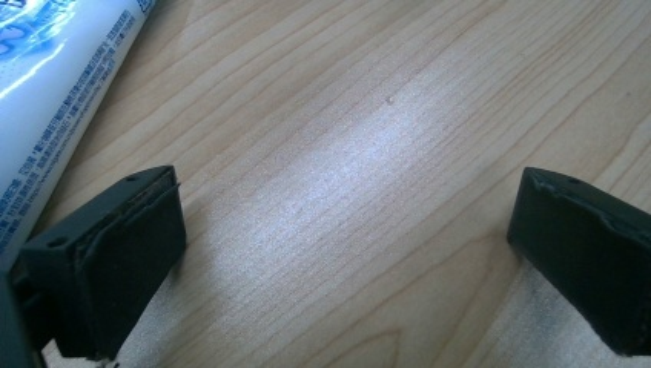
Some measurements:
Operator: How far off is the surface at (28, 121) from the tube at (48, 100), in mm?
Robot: approx. 8 mm
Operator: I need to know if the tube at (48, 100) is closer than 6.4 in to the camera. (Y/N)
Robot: Y
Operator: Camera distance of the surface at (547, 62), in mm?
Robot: approx. 125 mm
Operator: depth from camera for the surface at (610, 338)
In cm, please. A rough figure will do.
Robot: approx. 6 cm
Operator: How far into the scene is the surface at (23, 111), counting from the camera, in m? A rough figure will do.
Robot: approx. 0.09 m
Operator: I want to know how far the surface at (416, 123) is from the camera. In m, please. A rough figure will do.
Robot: approx. 0.11 m
